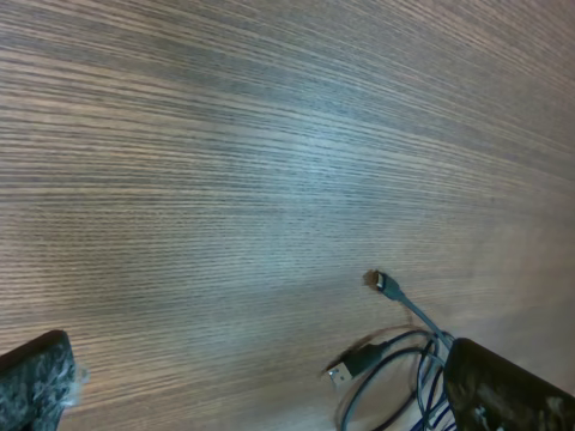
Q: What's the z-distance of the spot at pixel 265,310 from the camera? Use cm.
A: Around 21.6 centimetres.
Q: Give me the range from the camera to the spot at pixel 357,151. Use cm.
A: 21.1 centimetres or so.
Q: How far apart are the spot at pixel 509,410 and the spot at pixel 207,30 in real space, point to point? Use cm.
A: About 14.7 centimetres, straight-line.
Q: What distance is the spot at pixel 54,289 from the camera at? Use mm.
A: It's about 148 millimetres away.
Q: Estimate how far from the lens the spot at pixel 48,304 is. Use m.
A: 0.149 metres or so.
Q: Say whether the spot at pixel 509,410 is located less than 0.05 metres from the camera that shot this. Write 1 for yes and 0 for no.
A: 0
